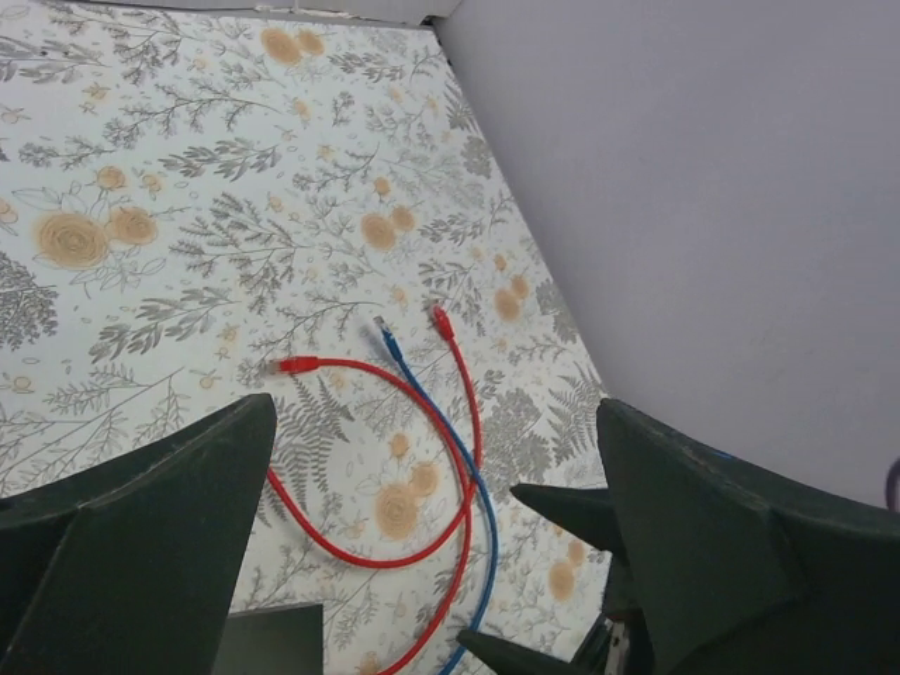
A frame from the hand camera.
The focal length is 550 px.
Operator: Compute the lateral displacement of the red plug at (296, 364) from the center of the fingertips.
(A) right by 11.2cm (B) left by 11.2cm
Robot: B
Operator: If the gripper moves 12cm in the direction it points, is it still short of the red plug at (296, 364), or not?
(A) No (B) Yes
Robot: B
